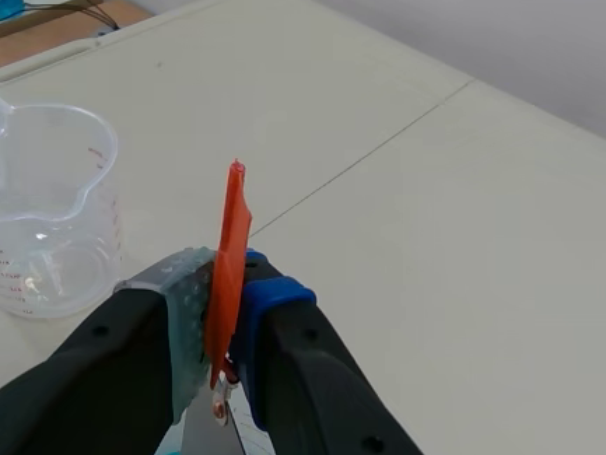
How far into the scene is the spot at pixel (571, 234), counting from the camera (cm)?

about 39.2 centimetres

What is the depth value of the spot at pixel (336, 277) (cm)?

about 34.4 centimetres

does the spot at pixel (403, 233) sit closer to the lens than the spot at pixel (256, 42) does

yes

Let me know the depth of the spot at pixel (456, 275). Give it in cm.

about 35.6 centimetres

